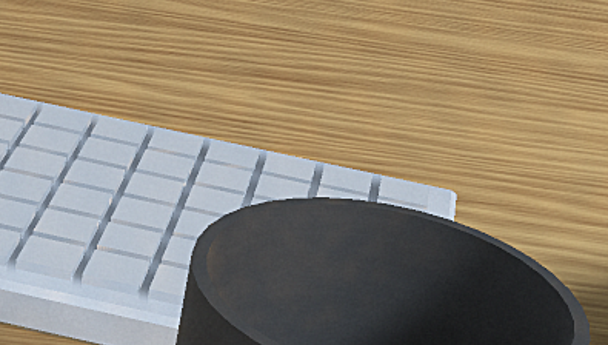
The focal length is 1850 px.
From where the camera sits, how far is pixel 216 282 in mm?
377

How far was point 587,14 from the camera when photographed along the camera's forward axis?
34.08 inches

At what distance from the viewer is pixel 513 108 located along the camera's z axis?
73.7 centimetres

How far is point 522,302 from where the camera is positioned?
0.384 metres

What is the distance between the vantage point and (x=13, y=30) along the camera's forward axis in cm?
71.7

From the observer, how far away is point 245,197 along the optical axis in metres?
0.583

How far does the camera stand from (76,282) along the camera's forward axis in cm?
51.3

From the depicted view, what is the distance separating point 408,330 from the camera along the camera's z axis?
0.404 m

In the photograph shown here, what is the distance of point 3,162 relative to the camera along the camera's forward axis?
0.574 m
